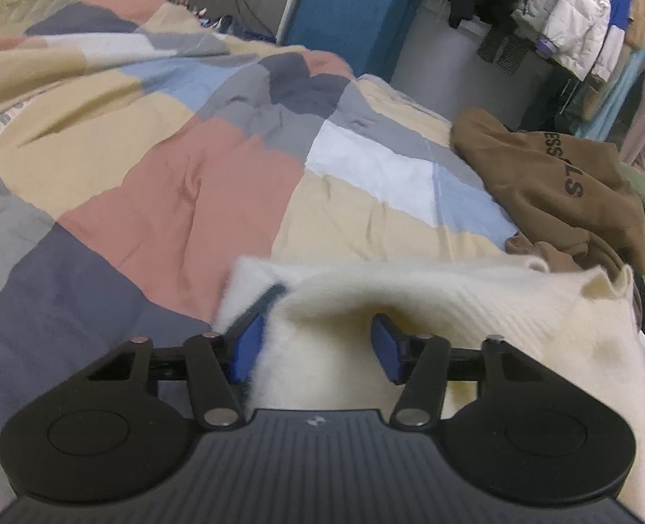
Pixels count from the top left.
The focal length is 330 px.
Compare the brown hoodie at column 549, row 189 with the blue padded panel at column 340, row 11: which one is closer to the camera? brown hoodie
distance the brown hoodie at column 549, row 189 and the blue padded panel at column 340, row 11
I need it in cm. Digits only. 118.7
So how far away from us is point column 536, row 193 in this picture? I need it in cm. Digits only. 43.9
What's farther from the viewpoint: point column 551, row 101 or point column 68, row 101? point column 551, row 101
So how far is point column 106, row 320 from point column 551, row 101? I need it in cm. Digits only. 203.2
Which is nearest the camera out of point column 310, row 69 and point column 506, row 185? point column 506, row 185
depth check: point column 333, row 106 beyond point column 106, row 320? Yes
